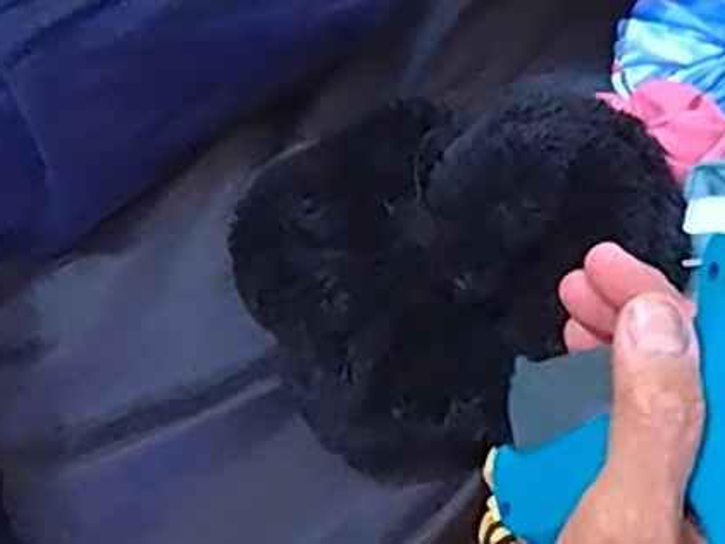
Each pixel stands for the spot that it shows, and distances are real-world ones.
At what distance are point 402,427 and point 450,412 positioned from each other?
0.66 inches

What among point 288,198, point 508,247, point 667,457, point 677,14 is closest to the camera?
point 667,457

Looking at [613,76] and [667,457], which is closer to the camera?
[667,457]

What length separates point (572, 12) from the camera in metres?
0.418

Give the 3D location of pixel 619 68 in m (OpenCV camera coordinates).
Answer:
(0.099, -0.079, 0.393)

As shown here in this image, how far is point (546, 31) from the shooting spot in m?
0.415

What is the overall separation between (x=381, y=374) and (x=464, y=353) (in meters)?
0.028

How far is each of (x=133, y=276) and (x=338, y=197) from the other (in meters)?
0.084

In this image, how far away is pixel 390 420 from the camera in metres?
0.336

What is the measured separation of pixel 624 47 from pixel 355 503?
0.658ft

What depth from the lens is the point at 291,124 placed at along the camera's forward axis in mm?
384

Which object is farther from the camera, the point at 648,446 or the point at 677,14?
the point at 677,14

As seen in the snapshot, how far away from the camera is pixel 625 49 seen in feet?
1.284

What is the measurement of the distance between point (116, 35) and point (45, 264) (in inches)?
3.62

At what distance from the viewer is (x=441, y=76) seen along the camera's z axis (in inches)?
15.64

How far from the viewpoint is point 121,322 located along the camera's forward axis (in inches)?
14.51

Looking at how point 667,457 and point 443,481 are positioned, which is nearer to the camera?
point 667,457

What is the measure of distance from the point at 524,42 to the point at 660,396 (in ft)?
0.670

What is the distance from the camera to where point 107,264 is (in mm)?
376

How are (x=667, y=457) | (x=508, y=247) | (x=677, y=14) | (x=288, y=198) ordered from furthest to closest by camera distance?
(x=677, y=14) → (x=288, y=198) → (x=508, y=247) → (x=667, y=457)

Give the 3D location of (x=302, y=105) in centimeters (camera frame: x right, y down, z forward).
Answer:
(-2.3, -6.3, 38.6)

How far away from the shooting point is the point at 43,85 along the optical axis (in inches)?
13.06

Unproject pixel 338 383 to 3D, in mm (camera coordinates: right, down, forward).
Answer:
(-8, 37, 335)
